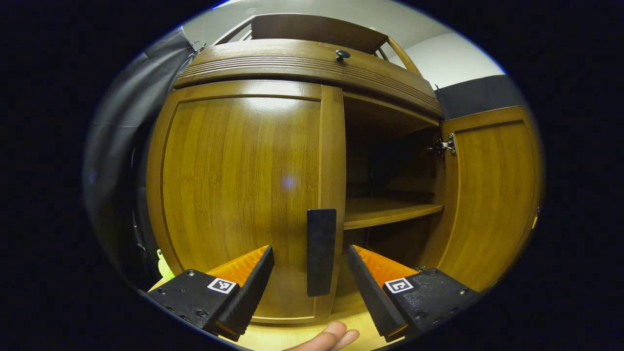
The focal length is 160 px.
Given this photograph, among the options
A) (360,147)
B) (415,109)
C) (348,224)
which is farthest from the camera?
(360,147)

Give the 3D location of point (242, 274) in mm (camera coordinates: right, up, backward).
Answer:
(-49, -79, -84)

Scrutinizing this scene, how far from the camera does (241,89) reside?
154mm

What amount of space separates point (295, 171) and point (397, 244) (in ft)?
1.544

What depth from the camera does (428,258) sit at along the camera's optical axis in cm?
26.9

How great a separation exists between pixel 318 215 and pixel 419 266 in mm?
422

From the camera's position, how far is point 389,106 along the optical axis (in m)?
0.221

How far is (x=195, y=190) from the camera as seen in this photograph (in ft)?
0.465

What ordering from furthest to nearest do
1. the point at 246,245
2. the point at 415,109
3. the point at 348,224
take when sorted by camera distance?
1. the point at 415,109
2. the point at 348,224
3. the point at 246,245

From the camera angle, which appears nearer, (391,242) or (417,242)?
(417,242)

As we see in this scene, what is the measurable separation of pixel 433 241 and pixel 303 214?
355mm

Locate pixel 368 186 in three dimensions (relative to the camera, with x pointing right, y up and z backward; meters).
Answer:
(0.234, -0.041, -0.609)

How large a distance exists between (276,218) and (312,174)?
69 mm

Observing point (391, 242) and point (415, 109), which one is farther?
point (391, 242)

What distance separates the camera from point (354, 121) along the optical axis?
0.322m

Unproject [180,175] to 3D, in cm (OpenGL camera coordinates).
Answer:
(-15.4, 0.3, -13.6)

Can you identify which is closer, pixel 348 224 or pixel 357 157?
pixel 348 224

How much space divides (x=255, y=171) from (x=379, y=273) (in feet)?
0.516

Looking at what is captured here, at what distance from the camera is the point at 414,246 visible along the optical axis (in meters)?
0.336

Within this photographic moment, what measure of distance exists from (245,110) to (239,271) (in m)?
0.185

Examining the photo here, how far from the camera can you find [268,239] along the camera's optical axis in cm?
16.1

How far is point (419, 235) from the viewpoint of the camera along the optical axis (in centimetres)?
32.7

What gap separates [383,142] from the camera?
502 millimetres
